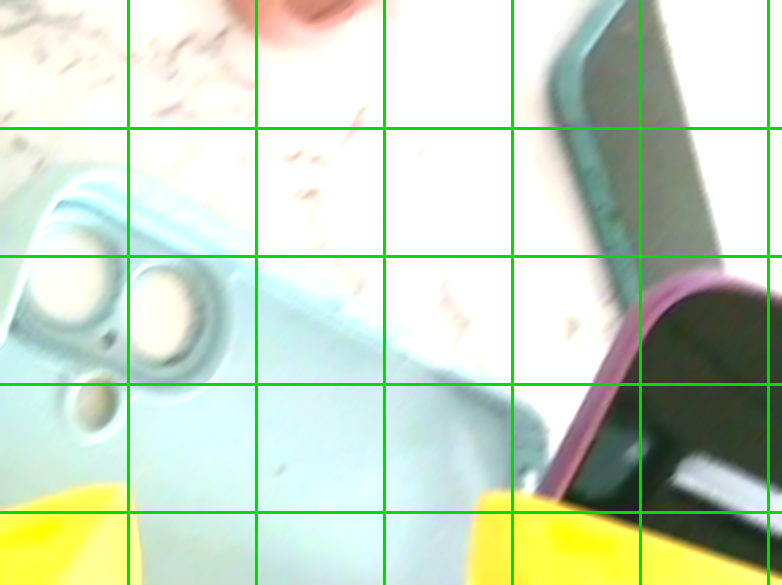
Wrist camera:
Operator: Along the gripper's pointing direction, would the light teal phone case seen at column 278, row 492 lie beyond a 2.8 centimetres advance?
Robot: Yes
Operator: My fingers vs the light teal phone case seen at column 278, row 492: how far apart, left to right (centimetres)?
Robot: Left: 0.5 centimetres
